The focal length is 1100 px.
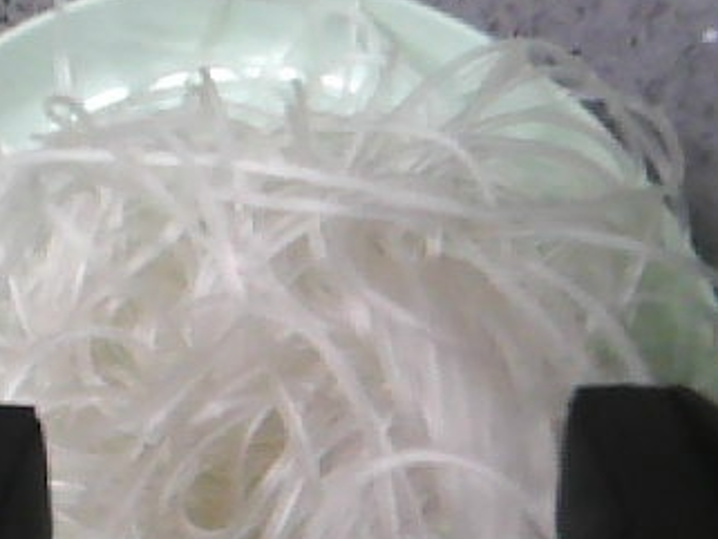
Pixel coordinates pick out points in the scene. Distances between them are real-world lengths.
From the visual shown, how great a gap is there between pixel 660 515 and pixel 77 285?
13.5 centimetres

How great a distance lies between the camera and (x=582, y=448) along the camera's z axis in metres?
0.105

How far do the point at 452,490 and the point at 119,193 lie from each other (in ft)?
0.274

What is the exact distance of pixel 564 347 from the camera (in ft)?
0.603

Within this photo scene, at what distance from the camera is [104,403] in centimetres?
18.7

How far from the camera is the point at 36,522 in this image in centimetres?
10.2

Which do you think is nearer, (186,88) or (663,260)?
(663,260)

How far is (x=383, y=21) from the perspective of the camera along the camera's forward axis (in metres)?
0.198

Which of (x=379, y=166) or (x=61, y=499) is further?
(x=379, y=166)

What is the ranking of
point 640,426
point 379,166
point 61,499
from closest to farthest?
point 640,426, point 61,499, point 379,166

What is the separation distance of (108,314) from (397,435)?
0.196 ft

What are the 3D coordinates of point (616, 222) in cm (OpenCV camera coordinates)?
(4.3, -0.8, 18.9)

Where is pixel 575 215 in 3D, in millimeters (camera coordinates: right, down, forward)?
(37, -9, 191)

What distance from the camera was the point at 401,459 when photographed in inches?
6.72

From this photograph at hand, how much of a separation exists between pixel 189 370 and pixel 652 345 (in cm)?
7.7

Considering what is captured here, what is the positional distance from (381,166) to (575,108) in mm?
36

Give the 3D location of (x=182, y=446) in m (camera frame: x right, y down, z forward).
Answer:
(-0.029, 0.029, 0.182)

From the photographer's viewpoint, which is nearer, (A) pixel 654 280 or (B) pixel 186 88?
(A) pixel 654 280

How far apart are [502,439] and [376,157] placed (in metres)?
0.056

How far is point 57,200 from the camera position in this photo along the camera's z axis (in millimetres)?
209

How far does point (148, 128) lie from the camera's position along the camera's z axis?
0.208 m

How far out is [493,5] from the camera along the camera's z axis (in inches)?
8.36

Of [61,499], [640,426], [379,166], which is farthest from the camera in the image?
[379,166]
